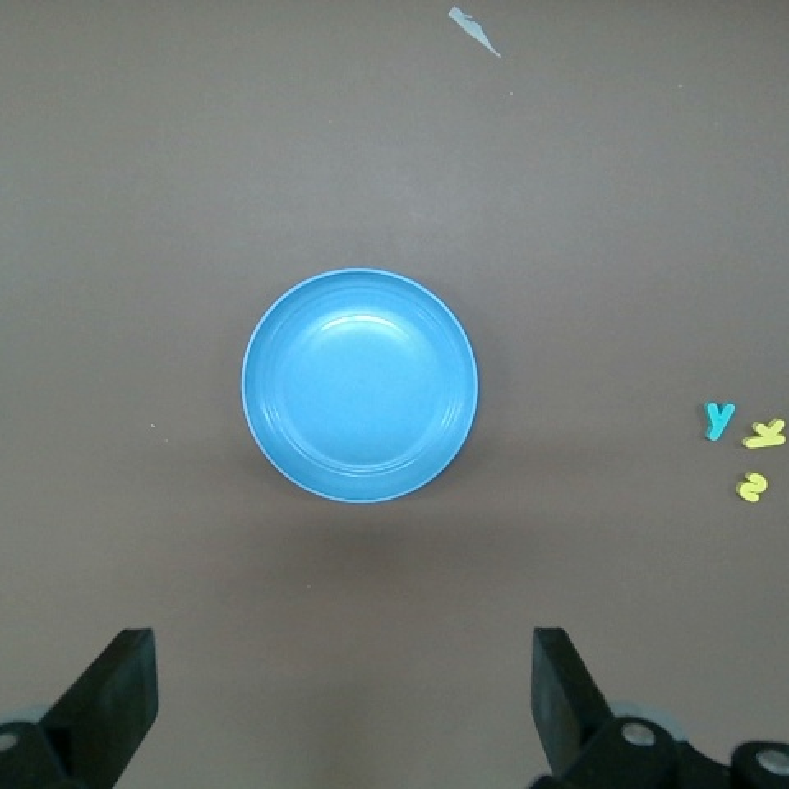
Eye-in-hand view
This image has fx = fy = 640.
The approach depth from the fingertips to the blue plate located at (357,365) is about 0.389 metres.
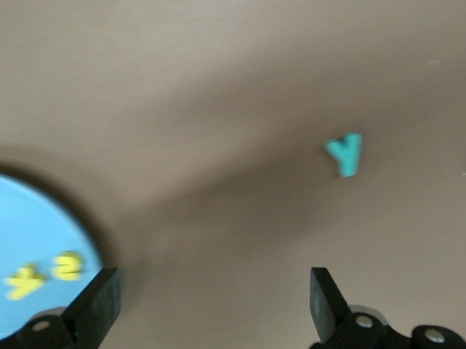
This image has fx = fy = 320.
The approach depth from the fingertips to the blue plate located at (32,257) is about 0.107 metres.
